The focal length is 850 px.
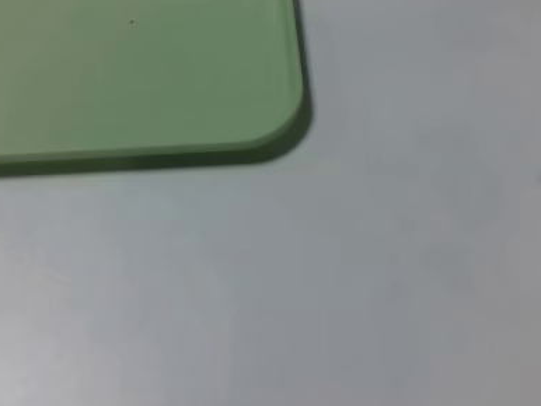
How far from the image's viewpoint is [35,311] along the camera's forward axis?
378 mm

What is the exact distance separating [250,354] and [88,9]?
210mm

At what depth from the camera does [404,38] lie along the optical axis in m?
0.453

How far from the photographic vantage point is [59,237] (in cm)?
39.4

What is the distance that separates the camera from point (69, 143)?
0.415 m

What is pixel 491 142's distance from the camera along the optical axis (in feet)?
1.390

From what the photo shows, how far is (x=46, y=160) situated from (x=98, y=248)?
0.172ft

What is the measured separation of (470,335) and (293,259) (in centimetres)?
8.3

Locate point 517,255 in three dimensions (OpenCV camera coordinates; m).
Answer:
(0.113, 0.024, 0.396)

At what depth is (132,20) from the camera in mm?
452

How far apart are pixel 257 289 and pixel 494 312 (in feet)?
0.343

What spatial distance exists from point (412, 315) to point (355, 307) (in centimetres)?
2.5

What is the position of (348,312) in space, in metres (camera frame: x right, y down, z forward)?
(0.034, 0.048, 0.381)

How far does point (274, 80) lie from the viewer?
43.6 centimetres

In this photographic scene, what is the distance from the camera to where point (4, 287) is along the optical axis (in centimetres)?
38.2

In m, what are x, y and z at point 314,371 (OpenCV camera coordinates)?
(0.019, 0.071, 0.369)

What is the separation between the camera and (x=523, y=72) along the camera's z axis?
44.4 cm

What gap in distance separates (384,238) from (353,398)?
0.248 ft
